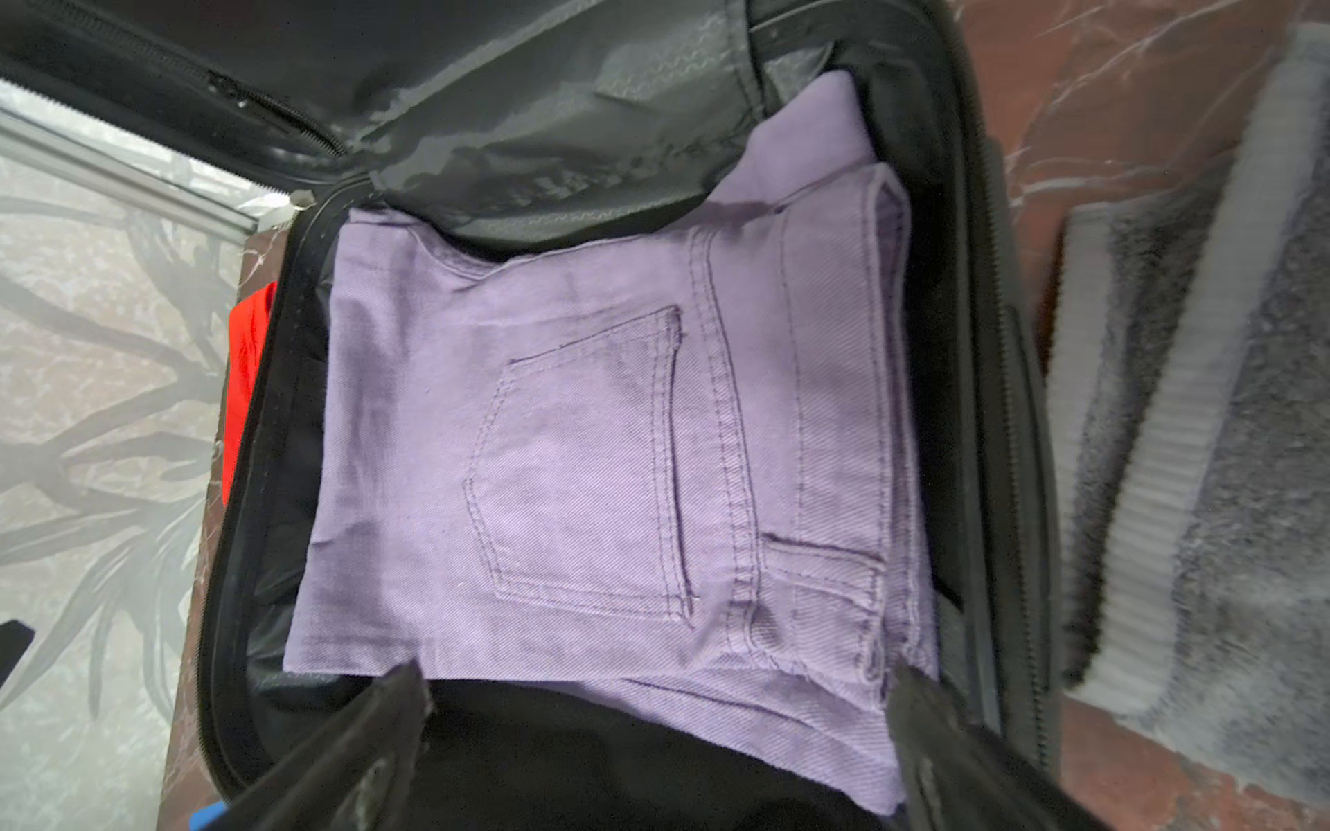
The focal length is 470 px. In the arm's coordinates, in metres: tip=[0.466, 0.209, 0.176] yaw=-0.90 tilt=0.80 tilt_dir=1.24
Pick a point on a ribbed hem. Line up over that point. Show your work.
Ribbed hem: pixel (1129, 670)
Spot straight below the gripper: (767, 601)
Gap right in the picture ~ 0.105 m
Gap up in the picture ~ -0.011 m
Picture right, in the arm's axes = (cos(yaw), sin(yaw)) = (cos(-0.90), sin(-0.90)) = (0.622, -0.783)
Picture up, in the arm's axes = (-sin(yaw), cos(yaw)) = (0.783, 0.622)
Move = gap right * picture right + gap up * picture up = 0.105 * (0.622, -0.783) + (-0.011) * (0.783, 0.622) = (0.057, -0.089) m
New position = tip + move = (0.466, 0.209) + (0.057, -0.089) = (0.523, 0.120) m
Length of the move = sqrt(0.057**2 + (-0.089)**2) = 0.106 m
Lined up before the move (within 0.02 m)? 0.106 >= 0.02, so no
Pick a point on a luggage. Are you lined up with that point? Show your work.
Luggage: pixel (547, 125)
Spot straight below the gripper: (767, 601)
Gap right in the picture ~ -0.083 m
Gap up in the picture ~ 0.198 m
Picture right, in the arm's axes = (cos(yaw), sin(yaw)) = (cos(-0.90), sin(-0.90)) = (0.622, -0.783)
Picture up, in the arm's axes = (-sin(yaw), cos(yaw)) = (0.783, 0.622)
Move = gap right * picture right + gap up * picture up = -0.083 * (0.622, -0.783) + 0.198 * (0.783, 0.622) = (0.103, 0.188) m
New position = tip + move = (0.466, 0.209) + (0.103, 0.188) = (0.569, 0.397) m
Length of the move = sqrt(0.103**2 + 0.188**2) = 0.214 m
Lined up (within 0.02 m)? 0.214 >= 0.02, so no
